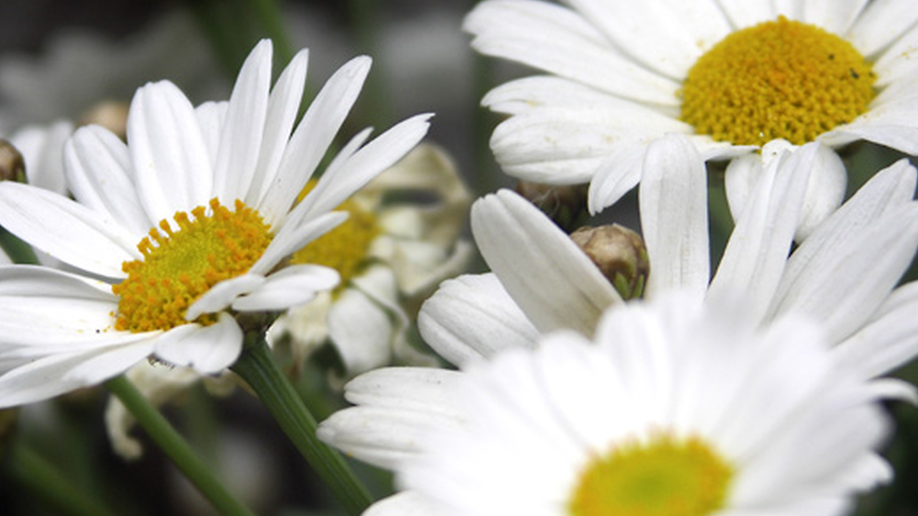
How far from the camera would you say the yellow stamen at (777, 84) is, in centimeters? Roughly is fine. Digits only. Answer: 15
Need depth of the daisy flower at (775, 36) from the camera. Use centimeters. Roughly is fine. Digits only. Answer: 16
